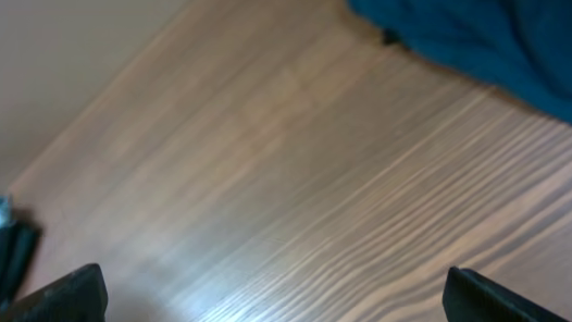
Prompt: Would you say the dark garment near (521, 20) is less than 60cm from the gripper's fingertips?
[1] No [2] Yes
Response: 2

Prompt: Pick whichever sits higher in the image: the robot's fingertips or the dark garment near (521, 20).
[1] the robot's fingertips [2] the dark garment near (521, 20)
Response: 2

